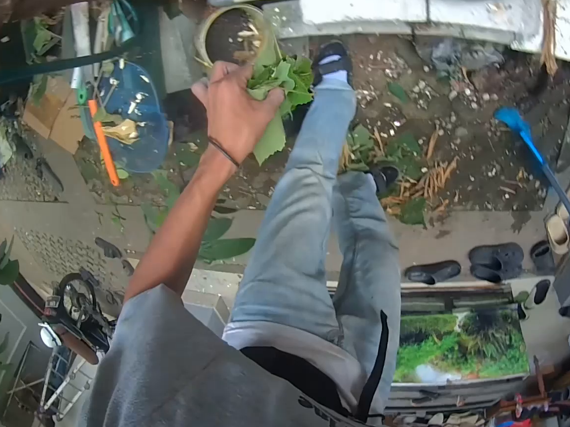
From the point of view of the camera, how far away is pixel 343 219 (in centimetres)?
89.4

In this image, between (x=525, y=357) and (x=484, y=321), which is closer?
(x=525, y=357)

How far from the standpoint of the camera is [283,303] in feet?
1.60

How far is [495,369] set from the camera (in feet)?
3.14

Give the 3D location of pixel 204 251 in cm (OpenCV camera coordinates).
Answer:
(-17.9, 8.3, 64.7)

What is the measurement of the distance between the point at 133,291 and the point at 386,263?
0.54 metres

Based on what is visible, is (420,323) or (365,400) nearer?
(365,400)

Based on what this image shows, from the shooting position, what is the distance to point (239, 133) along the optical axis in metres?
0.33

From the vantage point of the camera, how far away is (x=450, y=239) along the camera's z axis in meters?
1.22

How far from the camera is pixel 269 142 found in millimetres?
402

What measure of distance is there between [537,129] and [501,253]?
1.966 feet

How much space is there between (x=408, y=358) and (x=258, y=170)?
1041 mm

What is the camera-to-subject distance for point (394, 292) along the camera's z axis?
2.059ft

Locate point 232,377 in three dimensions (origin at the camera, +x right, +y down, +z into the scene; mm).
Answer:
(-39, 113, 186)

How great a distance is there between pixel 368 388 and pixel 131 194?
5.188 feet

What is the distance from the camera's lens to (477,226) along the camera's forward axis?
1.14m

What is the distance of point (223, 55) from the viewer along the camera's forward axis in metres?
0.77

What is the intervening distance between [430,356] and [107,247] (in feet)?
6.99

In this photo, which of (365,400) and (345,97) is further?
(345,97)

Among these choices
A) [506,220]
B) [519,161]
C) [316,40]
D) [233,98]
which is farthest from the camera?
[506,220]

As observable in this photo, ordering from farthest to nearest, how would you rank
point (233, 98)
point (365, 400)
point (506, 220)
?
point (506, 220) → point (365, 400) → point (233, 98)

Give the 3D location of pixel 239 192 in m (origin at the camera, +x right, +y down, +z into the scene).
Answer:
(-0.208, -0.094, 1.364)

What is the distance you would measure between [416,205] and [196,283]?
4.706 ft
